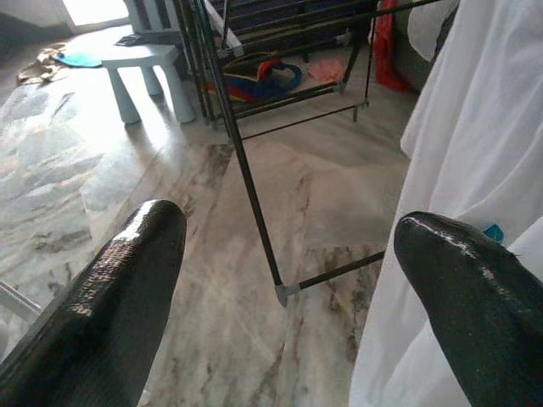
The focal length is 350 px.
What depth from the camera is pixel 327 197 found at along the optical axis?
100.1cm

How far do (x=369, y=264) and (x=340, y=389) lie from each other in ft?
0.962

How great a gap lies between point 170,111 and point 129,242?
1438 millimetres

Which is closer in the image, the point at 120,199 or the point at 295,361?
the point at 295,361

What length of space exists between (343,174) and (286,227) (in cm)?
26.0

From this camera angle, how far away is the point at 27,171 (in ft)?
4.149

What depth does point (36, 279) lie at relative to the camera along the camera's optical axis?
3.050 feet

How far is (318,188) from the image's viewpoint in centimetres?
102.5

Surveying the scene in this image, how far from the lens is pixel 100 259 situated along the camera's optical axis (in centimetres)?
6.9

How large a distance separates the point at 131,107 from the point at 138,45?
22.9 centimetres

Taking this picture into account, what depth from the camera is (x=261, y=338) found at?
29.60 inches

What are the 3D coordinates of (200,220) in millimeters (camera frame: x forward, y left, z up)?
(990, 209, -51)

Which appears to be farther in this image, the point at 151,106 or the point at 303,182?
the point at 151,106

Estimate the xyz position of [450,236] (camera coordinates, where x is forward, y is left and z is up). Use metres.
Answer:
(0.080, -0.041, -0.008)

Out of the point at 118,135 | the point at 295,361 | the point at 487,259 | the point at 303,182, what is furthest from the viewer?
the point at 118,135

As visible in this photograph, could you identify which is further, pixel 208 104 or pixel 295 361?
pixel 208 104

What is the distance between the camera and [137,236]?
7.7 centimetres

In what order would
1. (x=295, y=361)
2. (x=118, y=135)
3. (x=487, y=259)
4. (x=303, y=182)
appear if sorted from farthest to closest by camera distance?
(x=118, y=135)
(x=303, y=182)
(x=295, y=361)
(x=487, y=259)

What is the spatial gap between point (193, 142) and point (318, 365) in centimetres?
86.6

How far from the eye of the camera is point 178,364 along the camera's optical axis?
73.4cm

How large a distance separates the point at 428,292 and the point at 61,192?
131.3 cm

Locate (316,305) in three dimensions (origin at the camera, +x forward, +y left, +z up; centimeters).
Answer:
(79.0, -9.9, -23.5)

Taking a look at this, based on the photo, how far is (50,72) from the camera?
1.759m
